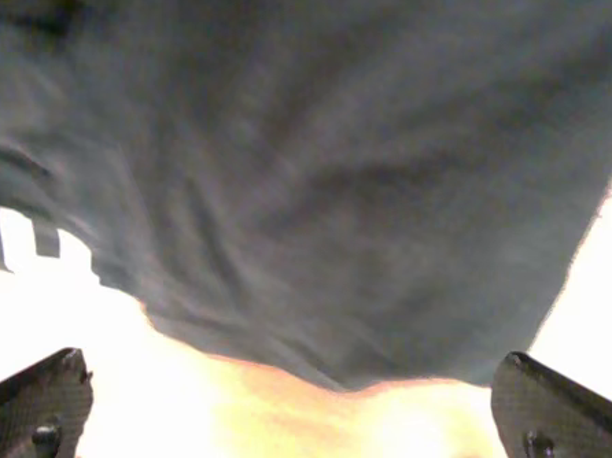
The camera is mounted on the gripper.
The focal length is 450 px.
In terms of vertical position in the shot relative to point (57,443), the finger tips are further up.
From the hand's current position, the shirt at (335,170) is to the right.
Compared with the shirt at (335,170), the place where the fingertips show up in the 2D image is lower.
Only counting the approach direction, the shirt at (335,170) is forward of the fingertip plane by 0.14 metres.
